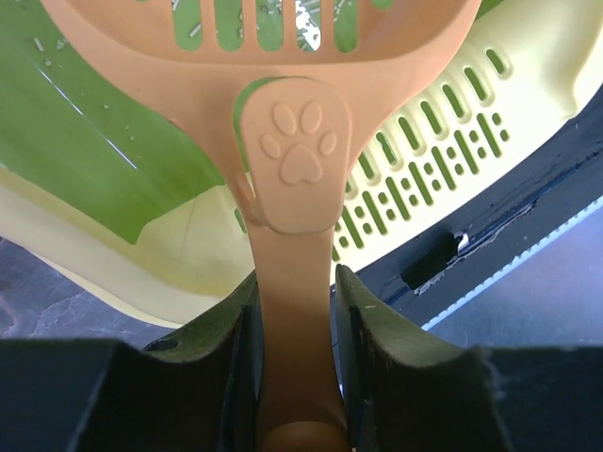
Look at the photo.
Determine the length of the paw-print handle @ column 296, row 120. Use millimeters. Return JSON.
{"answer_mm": 35}
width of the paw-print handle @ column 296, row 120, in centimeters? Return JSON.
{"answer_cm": 2.3}
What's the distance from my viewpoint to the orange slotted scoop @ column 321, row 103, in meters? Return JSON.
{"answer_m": 0.079}
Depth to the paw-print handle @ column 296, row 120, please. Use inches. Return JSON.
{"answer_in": 3.1}
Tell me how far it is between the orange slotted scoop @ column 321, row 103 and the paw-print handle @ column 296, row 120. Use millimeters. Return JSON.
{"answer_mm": 7}
